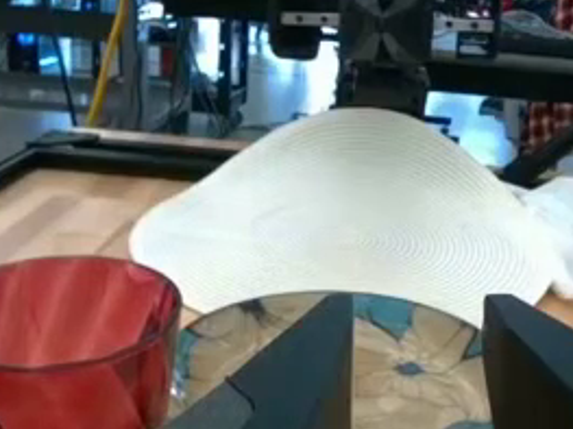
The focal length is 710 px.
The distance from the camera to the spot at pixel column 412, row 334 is 45 cm.
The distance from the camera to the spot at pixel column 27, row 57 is 346 cm.
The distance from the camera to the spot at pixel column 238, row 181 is 61 cm.
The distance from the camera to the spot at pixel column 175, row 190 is 75 cm.
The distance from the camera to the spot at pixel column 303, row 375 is 8 cm.
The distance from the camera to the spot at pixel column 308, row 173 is 59 cm.
